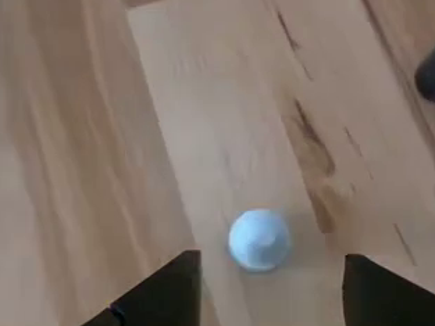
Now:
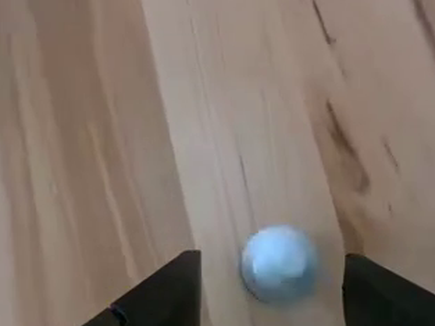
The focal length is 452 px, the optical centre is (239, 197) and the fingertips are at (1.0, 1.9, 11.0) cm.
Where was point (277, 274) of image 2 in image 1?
[260, 249]
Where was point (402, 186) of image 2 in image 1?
[363, 167]
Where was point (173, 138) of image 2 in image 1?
[167, 143]
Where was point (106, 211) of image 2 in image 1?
[116, 210]
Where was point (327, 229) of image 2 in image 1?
[301, 209]
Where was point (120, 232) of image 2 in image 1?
[129, 227]
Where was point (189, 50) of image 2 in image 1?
[175, 65]
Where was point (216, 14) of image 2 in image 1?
[195, 31]
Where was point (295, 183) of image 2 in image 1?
[272, 172]
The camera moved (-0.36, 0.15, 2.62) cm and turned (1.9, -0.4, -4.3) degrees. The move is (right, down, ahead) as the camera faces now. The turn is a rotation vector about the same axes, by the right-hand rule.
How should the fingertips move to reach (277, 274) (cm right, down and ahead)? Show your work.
Same point in image 1: (260, 249)
Lens distortion: small
With the camera's turn undone = (260, 249) rotated by (-1.9, 0.4, 4.3) degrees = (259, 266)
Parallax in x = 259 - 277 = -18 px
Pixels from centre = 259 - 239 = 20 px
Depth = (focal length * move right - pixels from centre * move ahead) / parallax = (452 * (-0.36) - 20 * 2.62) / (-18) = (-162.72 - 52.4) / (-18) = -215.12 / (-18) = 12.0 cm
Right of the camera = (x - centre x) * depth / focal length = (277 - 239) * 12.0 / 452 = 1.0 cm
Down from the camera = (y - centre y) * depth / focal length = (274 - 197) * 12.0 / 452 = 2.0 cm
From the fingertips = (right, down, depth) - fingertips = (1.0, 2.0, 12.0) - (1.0, 1.9, 11.0) = (0.0, 0.1, 1.0) cm
Would the fingertips close on that exact spot? maybe
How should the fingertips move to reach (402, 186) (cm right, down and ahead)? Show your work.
Same point in image 1: (363, 167)
Lens distortion: small
With the camera's turn undone = (363, 167) rotated by (-1.9, 0.4, 4.3) degrees = (368, 191)
Parallax in x = 368 - 402 = -34 px
Pixels from centre = 368 - 239 = 129 px
Depth = (focal length * move right - pixels from centre * move ahead) / parallax = (452 * (-0.36) - 129 * 2.62) / (-34) = (-162.72 - 337.98) / (-34) = -500.7 / (-34) = 14.7 cm
Right of the camera = (x - centre x) * depth / focal length = (402 - 239) * 14.7 / 452 = 5.3 cm
Down from the camera = (y - centre y) * depth / focal length = (186 - 197) * 14.7 / 452 = -0.4 cm
From the fingertips = (right, down, depth) - fingertips = (5.3, -0.4, 14.7) - (1.0, 1.9, 11.0) = (4.3, -2.3, 3.7) cm
Would the fingertips close on that exact spot? no
